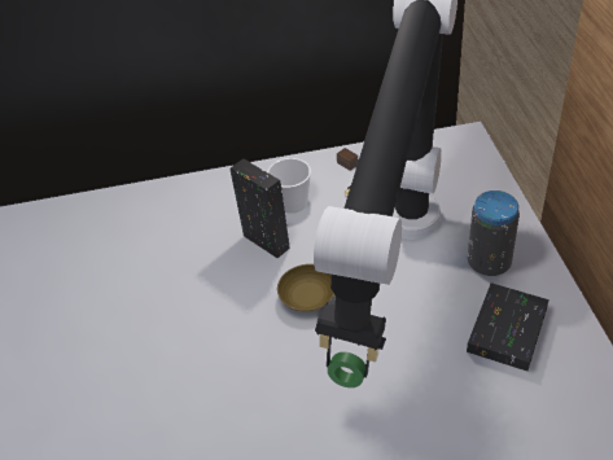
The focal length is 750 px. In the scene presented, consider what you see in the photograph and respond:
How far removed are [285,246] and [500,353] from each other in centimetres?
45.2

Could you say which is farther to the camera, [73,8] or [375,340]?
[73,8]

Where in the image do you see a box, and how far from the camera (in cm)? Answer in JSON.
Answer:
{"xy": [261, 207], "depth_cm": 134.8}

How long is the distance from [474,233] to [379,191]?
404mm

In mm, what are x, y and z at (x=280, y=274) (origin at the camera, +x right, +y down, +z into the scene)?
(-47, 81, 1396)

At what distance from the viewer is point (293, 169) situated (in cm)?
150.7

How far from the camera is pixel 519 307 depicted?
126.1cm

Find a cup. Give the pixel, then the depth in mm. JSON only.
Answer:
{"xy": [293, 175], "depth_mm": 1516}

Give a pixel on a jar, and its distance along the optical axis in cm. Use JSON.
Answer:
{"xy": [493, 232], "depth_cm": 126.0}

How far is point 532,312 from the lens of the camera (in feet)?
4.103

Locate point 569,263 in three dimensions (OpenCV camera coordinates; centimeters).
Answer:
(66.1, 8.6, 183.3)

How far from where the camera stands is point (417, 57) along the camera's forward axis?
3.583ft

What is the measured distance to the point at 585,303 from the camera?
1285mm

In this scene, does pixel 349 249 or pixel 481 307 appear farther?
pixel 481 307

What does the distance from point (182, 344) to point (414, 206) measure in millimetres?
481

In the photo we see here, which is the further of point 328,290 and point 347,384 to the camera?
point 328,290

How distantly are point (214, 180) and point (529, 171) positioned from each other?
1.533 m

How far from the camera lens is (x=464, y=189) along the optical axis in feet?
4.957

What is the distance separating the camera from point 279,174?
1.506 m

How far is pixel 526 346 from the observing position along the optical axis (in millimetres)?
1205
